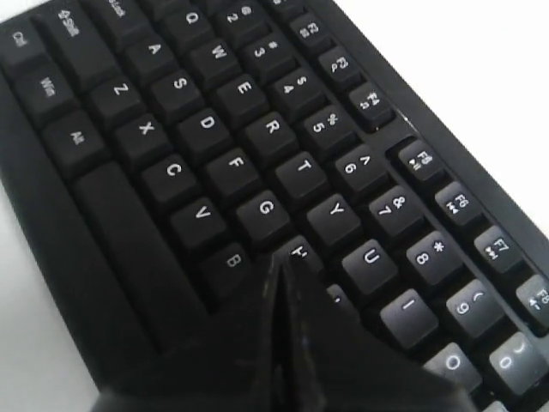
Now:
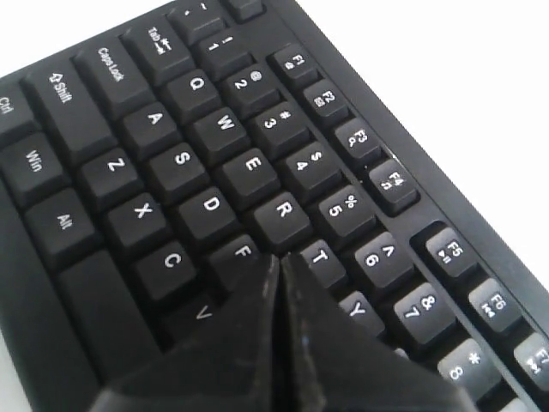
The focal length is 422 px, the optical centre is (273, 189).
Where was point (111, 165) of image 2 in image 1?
[116, 89]
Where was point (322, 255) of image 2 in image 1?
[307, 164]
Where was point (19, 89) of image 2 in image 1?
[31, 25]
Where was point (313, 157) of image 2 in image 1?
[299, 81]
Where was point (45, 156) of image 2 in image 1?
[57, 83]
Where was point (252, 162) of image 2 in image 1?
[243, 86]
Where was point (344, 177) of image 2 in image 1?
[326, 98]
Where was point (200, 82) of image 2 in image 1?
[195, 17]
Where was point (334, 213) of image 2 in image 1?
[318, 129]
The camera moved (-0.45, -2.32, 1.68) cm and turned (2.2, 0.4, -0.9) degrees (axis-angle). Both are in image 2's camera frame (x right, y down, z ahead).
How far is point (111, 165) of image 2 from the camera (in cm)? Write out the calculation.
Same point in image 1: (116, 89)
Lens distortion: small
With the camera's turn undone = (116, 89) rotated by (-2.2, -0.4, 0.9) degrees = (115, 103)
Parallax in y = 103 - 165 = -62 px
Pixels from centre = 103 - 189 = -86 px
Depth = (focal length × move down - pixels from centre × move ahead) / parallax = (422 × (-2.32) - (-86) × 1.68) / (-62) = (-979.04 - (-144.48)) / (-62) = -834.56 / (-62) = 13.5 cm
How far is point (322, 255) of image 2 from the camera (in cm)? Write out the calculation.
Same point in image 1: (307, 164)
Lens distortion: small
With the camera's turn undone = (307, 164) rotated by (-2.2, -0.4, 0.9) degrees = (304, 181)
Parallax in y = 181 - 255 = -74 px
Pixels from centre = 181 - 189 = -8 px
Depth = (focal length × move down - pixels from centre × move ahead) / parallax = (422 × (-2.32) - (-8) × 1.68) / (-74) = (-979.04 - (-13.44)) / (-74) = -965.6 / (-74) = 13.0 cm
